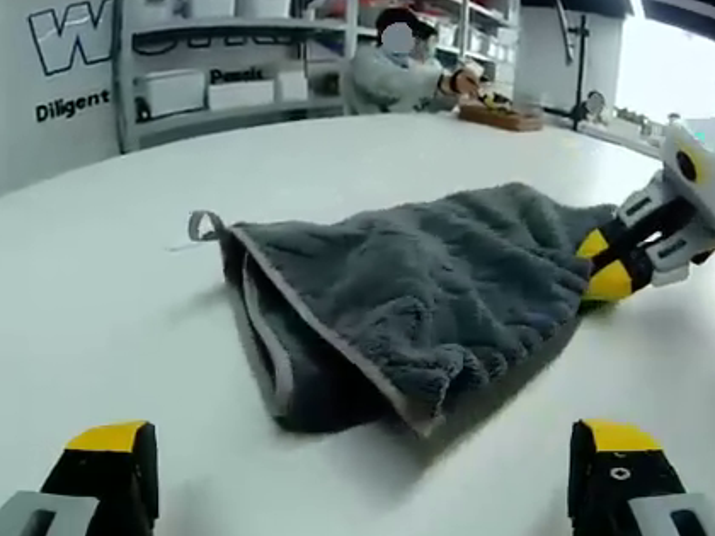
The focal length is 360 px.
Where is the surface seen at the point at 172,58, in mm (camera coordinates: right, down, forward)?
(-1267, -1431, 1939)

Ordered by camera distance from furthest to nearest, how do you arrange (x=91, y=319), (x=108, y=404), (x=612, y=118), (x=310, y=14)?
(x=612, y=118), (x=310, y=14), (x=91, y=319), (x=108, y=404)

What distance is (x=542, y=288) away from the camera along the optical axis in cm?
20.8

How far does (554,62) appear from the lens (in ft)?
14.559

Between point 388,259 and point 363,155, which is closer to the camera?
point 388,259

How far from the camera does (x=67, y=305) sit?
223 millimetres

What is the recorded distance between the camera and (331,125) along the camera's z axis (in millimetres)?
943

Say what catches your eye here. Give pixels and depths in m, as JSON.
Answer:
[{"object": "round white table", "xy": [65, 320], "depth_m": 0.207}]

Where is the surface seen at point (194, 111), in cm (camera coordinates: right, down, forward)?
(-97.7, -93.9, 187.2)

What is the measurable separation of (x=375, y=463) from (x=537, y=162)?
2.459 feet

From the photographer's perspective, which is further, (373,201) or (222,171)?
(222,171)

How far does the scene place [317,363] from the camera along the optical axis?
0.171m

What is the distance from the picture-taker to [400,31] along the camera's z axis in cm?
140.4

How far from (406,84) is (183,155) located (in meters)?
1.109

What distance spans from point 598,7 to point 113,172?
645.7 centimetres

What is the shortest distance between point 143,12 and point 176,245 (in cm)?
197.7

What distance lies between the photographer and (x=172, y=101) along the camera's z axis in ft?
5.855

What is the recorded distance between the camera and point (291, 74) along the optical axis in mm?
2279
